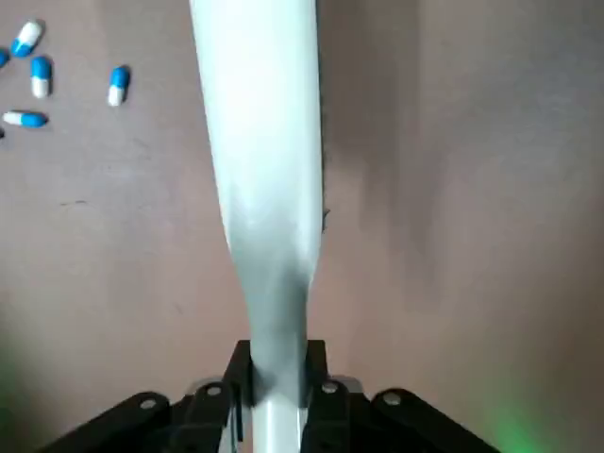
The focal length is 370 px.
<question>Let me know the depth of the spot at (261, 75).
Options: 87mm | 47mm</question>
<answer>87mm</answer>
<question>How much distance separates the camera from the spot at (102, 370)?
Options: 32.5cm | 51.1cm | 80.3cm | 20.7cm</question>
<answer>32.5cm</answer>
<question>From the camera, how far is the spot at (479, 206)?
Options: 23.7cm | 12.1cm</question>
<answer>23.7cm</answer>
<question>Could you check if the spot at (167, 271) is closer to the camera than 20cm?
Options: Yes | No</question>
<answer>No</answer>
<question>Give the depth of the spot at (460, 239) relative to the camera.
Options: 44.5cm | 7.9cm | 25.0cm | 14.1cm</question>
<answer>25.0cm</answer>
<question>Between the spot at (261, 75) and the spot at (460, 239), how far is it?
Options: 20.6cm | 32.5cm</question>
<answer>20.6cm</answer>
